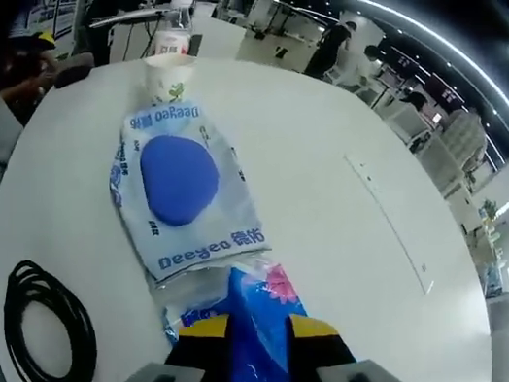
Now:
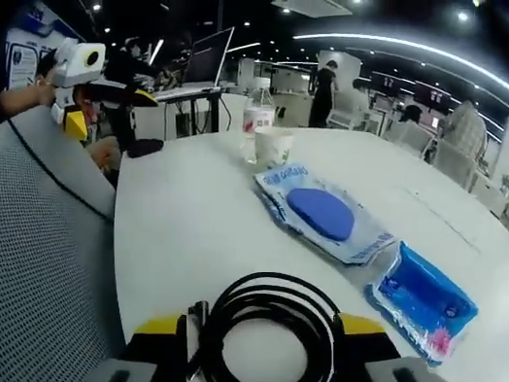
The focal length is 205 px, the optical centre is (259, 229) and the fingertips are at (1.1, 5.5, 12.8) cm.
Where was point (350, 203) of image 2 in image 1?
[225, 168]
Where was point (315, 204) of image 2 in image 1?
[166, 163]
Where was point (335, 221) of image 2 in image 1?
[179, 193]
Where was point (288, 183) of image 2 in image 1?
[160, 127]
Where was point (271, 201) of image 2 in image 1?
[120, 152]
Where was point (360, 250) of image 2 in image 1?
[180, 251]
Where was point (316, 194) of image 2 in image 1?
[184, 149]
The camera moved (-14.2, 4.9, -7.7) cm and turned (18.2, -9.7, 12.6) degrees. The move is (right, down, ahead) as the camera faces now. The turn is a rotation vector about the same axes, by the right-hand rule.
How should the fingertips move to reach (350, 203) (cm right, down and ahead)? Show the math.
In image 1: (225, 168)
Lens distortion: too large to triangulate
Depth ≈ 29.1 cm
Right of the camera ≈ 13.8 cm
Down from the camera ≈ -3.9 cm
From the fingertips = (right, down, depth) - fingertips = (13.8, -3.9, 29.1) - (1.1, 5.5, 12.8) = (12.7, -9.4, 16.3) cm
Between the fingers? no
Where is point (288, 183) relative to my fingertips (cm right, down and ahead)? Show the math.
In image 1: (160, 127)
Lens distortion: too large to triangulate
Depth ≈ 32.3 cm
Right of the camera ≈ 4.5 cm
Down from the camera ≈ -7.4 cm
From the fingertips = (right, down, depth) - fingertips = (4.5, -7.4, 32.3) - (1.1, 5.5, 12.8) = (3.4, -12.9, 19.5) cm
Between the fingers? no
